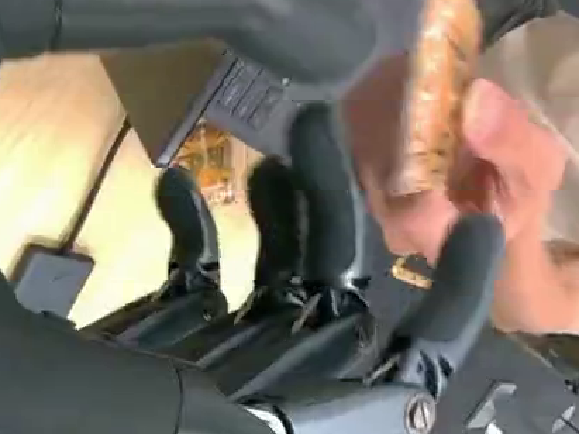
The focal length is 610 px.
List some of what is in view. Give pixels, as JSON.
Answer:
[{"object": "card", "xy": [440, 51]}]

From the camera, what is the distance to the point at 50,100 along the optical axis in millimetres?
460

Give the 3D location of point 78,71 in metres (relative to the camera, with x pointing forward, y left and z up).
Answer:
(0.460, 0.148, 0.103)

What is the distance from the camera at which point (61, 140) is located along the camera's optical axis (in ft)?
1.57

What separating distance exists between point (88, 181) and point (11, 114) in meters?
0.08

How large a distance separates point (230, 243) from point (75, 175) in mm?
166

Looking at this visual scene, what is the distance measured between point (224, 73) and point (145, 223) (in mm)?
338

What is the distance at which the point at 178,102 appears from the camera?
0.24m

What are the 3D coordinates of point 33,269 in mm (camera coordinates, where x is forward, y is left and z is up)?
(497, 195, -41)

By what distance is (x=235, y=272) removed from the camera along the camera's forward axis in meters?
0.64

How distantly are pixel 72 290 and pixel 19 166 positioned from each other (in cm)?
11.1

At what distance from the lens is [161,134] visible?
9.41 inches

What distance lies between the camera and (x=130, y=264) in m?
0.56

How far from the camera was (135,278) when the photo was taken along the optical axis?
0.57m

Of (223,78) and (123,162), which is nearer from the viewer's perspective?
(223,78)

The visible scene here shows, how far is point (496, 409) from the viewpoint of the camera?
3441mm
